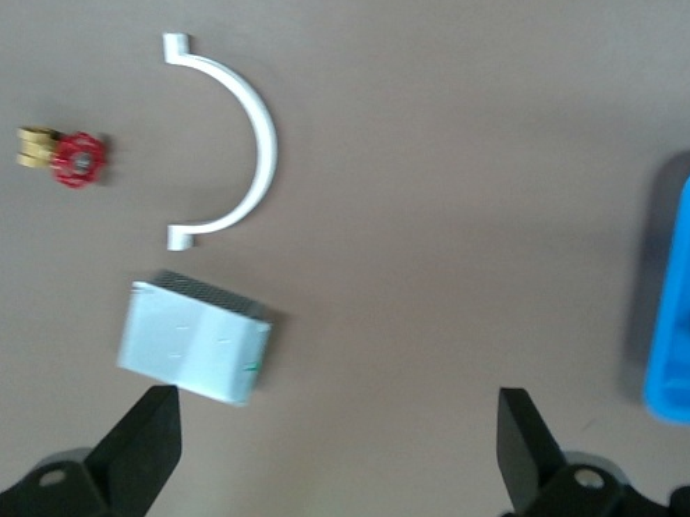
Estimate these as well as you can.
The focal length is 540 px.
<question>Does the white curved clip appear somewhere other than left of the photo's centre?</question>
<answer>No</answer>
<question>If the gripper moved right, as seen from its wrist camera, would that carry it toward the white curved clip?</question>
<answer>No</answer>
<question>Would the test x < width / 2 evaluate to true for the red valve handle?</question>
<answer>Yes</answer>
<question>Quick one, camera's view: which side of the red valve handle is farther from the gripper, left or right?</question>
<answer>Left</answer>
